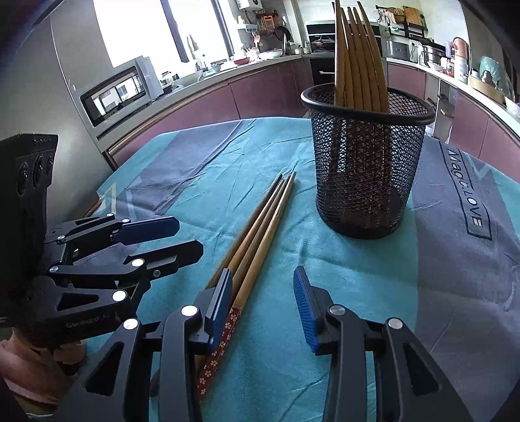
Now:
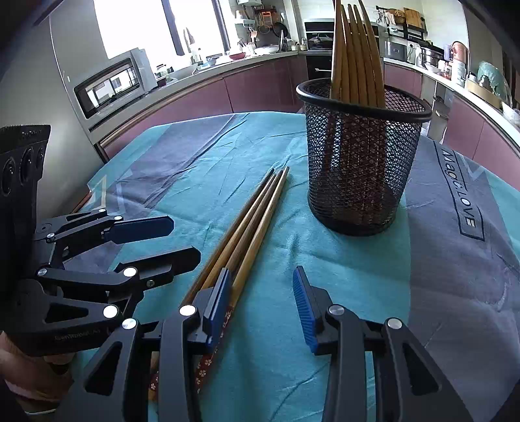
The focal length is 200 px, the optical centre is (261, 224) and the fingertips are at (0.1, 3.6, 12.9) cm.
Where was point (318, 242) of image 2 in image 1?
[326, 246]
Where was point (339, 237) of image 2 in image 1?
[347, 241]
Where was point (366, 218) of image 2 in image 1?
[373, 221]
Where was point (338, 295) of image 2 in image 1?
[345, 298]
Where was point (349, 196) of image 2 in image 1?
[356, 200]
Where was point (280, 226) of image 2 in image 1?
[289, 231]
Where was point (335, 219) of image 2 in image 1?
[343, 223]
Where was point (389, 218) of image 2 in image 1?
[396, 220]
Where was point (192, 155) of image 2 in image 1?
[201, 162]
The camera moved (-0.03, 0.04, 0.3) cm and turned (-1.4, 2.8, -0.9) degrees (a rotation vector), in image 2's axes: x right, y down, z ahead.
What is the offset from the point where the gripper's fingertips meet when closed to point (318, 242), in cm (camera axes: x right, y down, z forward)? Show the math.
Match in image 1: (326, 246)
Lens distortion: small
Corrected for the turn = (326, 246) rotated by (1.4, -2.8, 0.9) degrees = (315, 242)
Disparity in x = 315 - 318 = -3 px, too small to triangulate
Depth by eye: about 14.2 cm
Right of the camera = (x - centre x) * depth / focal length = (318 - 261) * 14.2 / 200 = 4.0 cm
Down from the camera = (y - centre y) * depth / focal length = (242 - 224) * 14.2 / 200 = 1.3 cm
Offset = (right, down, depth) - fingertips = (4.0, 1.3, 14.2) - (0.1, 3.6, 12.9) = (3.9, -2.3, 1.3) cm
Between the fingers? no
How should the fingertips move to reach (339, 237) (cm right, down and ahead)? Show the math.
Match in image 1: (347, 241)
Lens distortion: small
Corrected for the turn = (347, 241) rotated by (1.4, -2.8, 0.9) degrees = (335, 237)
Disparity in x = 335 - 339 = -4 px, too small to triangulate
Depth by eye: about 14.2 cm
Right of the camera: about 5.9 cm
Down from the camera: about 1.0 cm
Offset = (right, down, depth) - fingertips = (5.9, 1.0, 14.2) - (0.1, 3.6, 12.9) = (5.8, -2.6, 1.3) cm
Between the fingers? no
